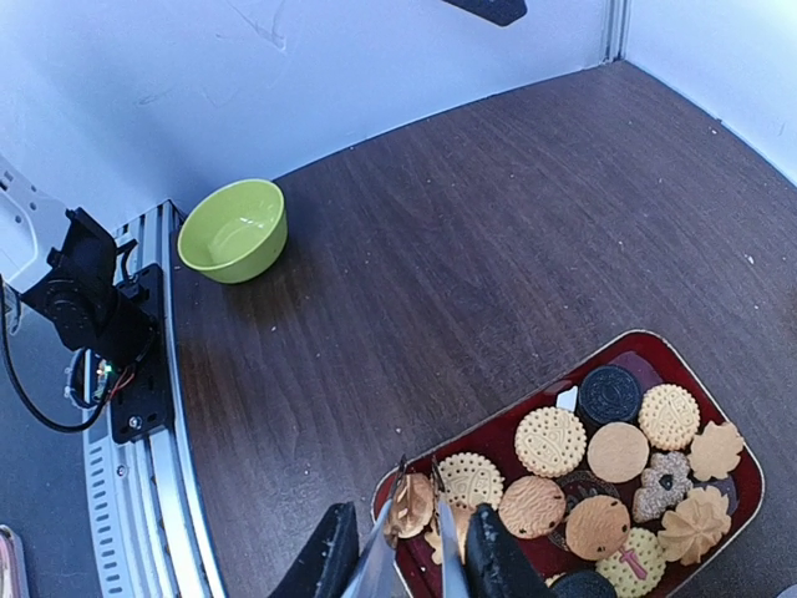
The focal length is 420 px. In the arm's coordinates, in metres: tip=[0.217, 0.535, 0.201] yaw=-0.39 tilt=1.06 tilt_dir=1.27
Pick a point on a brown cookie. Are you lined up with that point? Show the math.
Brown cookie: pixel (532, 503)
Spot straight below the gripper: (456, 547)
Gap right in the picture ~ 0.050 m
Gap up in the picture ~ 0.024 m
Picture right, in the arm's axes = (cos(yaw), sin(yaw)) = (cos(-0.39), sin(-0.39)) = (0.925, -0.380)
Picture up, in the arm's axes = (-sin(yaw), cos(yaw)) = (0.380, 0.925)
Move = gap right * picture right + gap up * picture up = 0.050 * (0.925, -0.380) + 0.024 * (0.380, 0.925) = (0.055, 0.003) m
Goal = tip + move = (0.217, 0.535) + (0.055, 0.003) = (0.272, 0.538) m
Length of the move = sqrt(0.055**2 + 0.003**2) = 0.055 m
Lined up (within 0.02 m)? 0.055 >= 0.02, so no
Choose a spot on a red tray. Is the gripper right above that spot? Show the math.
Red tray: pixel (640, 351)
Spot straight below the gripper: (456, 547)
Gap right in the picture ~ 0.147 m
Gap up in the picture ~ 0.119 m
Picture right, in the arm's axes = (cos(yaw), sin(yaw)) = (cos(-0.39), sin(-0.39)) = (0.925, -0.380)
Picture up, in the arm's axes = (-sin(yaw), cos(yaw)) = (0.380, 0.925)
Move = gap right * picture right + gap up * picture up = 0.147 * (0.925, -0.380) + 0.119 * (0.380, 0.925) = (0.181, 0.054) m
Goal = tip + move = (0.217, 0.535) + (0.181, 0.054) = (0.398, 0.589) m
Length of the move = sqrt(0.181**2 + 0.054**2) = 0.189 m
Lined up (within 0.02 m)? 0.189 >= 0.02, so no
